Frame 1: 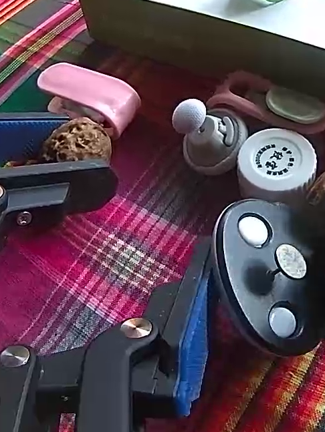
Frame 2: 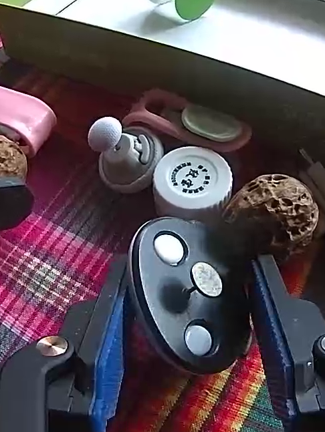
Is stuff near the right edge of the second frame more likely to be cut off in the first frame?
Yes.

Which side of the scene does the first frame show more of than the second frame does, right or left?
Left.

